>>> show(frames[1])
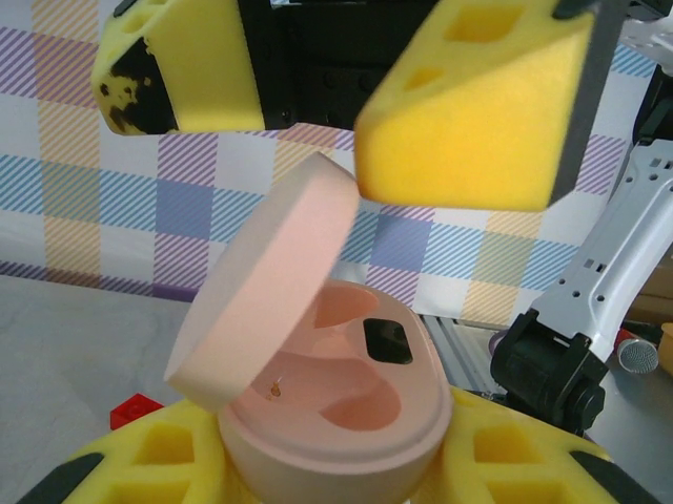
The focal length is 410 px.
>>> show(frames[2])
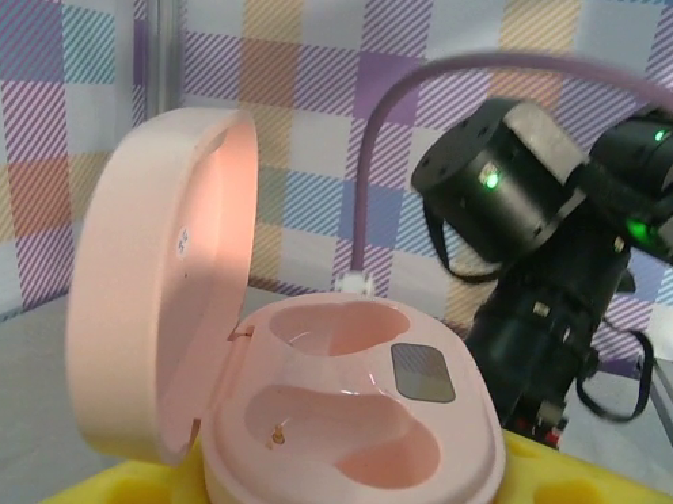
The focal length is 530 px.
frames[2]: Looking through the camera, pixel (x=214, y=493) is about 6.0 cm away.
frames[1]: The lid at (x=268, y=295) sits 5.6 cm from the camera.
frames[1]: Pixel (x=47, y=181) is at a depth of 63.4 cm.
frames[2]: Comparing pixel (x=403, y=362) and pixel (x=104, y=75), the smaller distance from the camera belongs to pixel (x=403, y=362).
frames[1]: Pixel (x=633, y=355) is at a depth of 59.2 cm.
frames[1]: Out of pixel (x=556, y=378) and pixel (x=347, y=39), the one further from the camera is pixel (x=556, y=378).
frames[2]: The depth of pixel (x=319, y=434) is 6.7 cm.
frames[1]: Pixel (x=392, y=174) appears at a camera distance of 6.4 cm.
